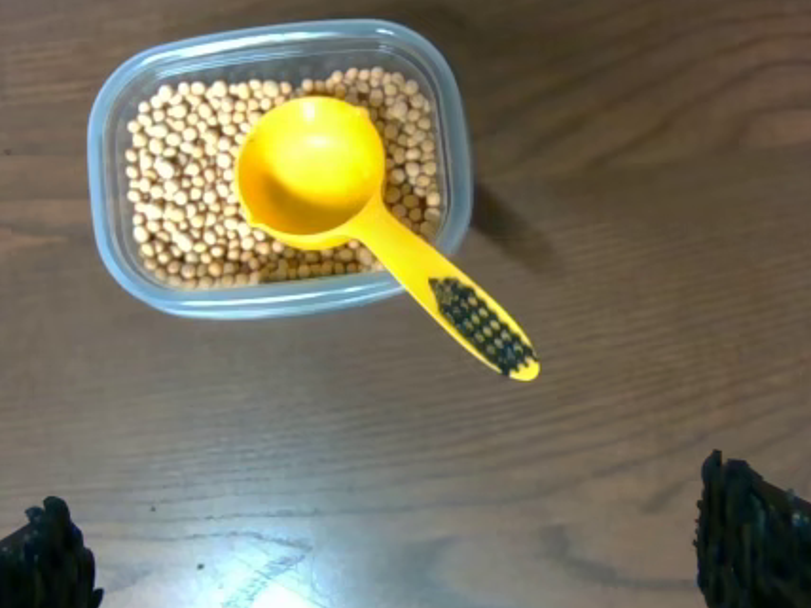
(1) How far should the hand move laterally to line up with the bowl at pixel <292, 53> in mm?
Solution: Left 35 millimetres
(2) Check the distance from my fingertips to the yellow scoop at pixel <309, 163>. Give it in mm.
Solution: 203 millimetres
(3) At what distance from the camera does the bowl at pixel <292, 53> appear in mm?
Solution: 265 millimetres
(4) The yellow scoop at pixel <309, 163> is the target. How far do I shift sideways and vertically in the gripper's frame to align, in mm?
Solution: Left 27 millimetres, up 21 millimetres
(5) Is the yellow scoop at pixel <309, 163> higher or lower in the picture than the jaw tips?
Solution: Higher
